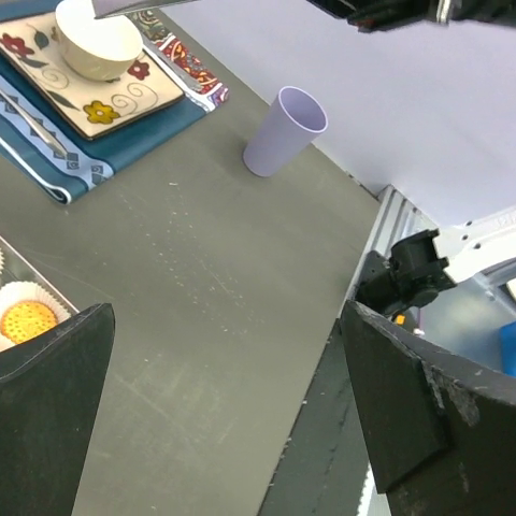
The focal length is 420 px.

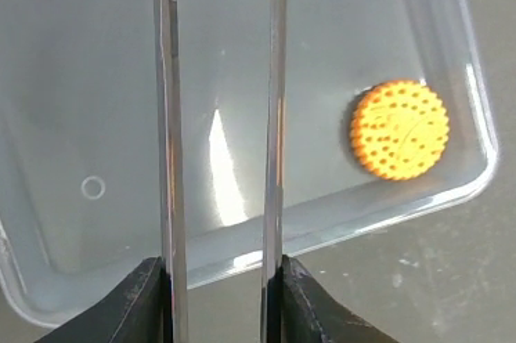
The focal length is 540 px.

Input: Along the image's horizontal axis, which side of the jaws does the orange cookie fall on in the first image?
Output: left
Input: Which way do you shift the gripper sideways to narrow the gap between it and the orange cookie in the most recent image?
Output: right
